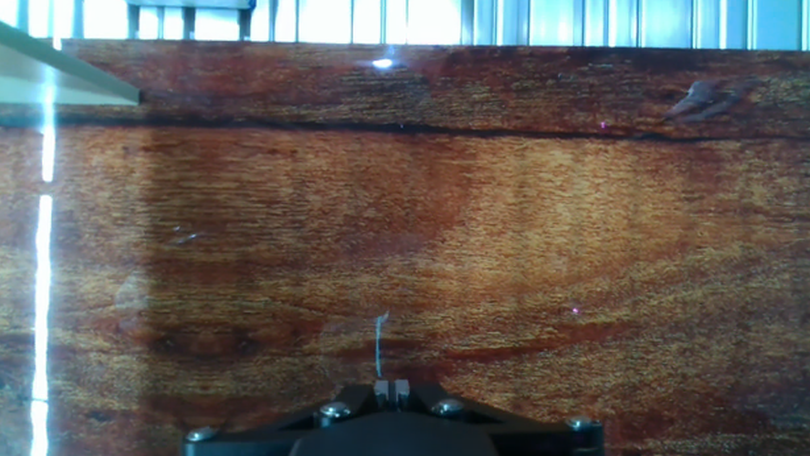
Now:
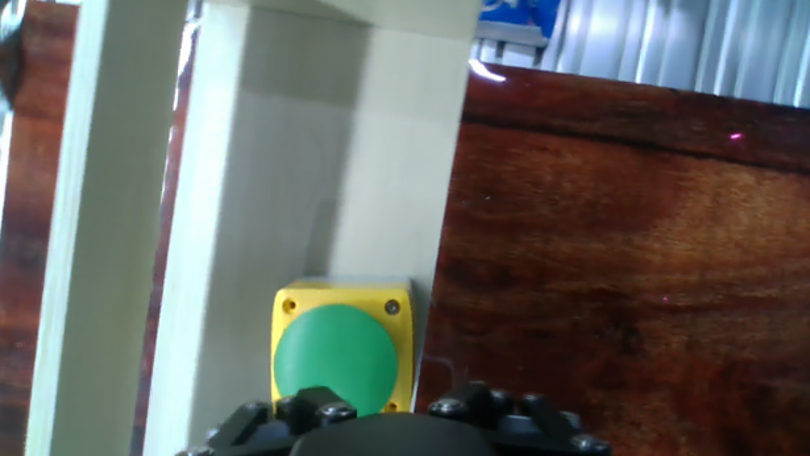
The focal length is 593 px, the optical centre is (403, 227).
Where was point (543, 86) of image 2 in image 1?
[255, 63]
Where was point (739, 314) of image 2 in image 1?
[579, 350]
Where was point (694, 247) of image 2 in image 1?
[502, 263]
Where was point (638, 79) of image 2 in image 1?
[389, 38]
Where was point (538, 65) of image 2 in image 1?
[246, 34]
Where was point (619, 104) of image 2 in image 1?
[368, 76]
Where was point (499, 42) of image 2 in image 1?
[186, 9]
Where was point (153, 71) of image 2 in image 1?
out of view
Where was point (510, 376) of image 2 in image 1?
out of view
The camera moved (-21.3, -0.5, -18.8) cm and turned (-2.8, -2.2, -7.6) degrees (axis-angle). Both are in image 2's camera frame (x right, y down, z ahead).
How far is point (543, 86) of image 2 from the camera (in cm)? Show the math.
In image 1: (255, 63)
Lens distortion: small
Corrected for the turn = (255, 63) rotated by (2.8, 2.2, 7.6) degrees = (302, 16)
Disparity in x = 302 - 543 = -241 px
Pixels from centre = 302 - 403 = -101 px
Depth = (focal length * move right - pixels from centre * move ahead) / disparity = (593 * (-21.3) - (-101) * (-18.8)) / (-241) = (-12630.9 - 1898.8) / (-241) = -14529.7 / (-241) = 60.3 cm
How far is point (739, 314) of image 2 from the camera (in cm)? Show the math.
In image 1: (579, 350)
Lens distortion: small
Corrected for the turn = (579, 350) rotated by (2.8, 2.2, 7.6) degrees = (586, 345)
Disparity in x = 586 - 739 = -153 px
Pixels from centre = 586 - 403 = 183 px
Depth = (focal length * move right - pixels from centre * move ahead) / disparity = (593 * (-21.3) - 183 * (-18.8)) / (-153) = (-12630.9 - (-3440.4)) / (-153) = -9190.5 / (-153) = 60.1 cm
